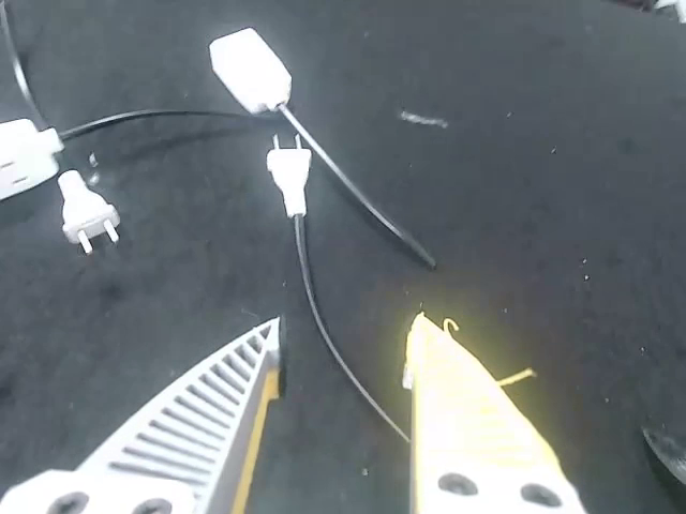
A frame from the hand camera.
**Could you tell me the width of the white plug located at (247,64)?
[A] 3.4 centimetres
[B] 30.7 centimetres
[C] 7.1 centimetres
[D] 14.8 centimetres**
A

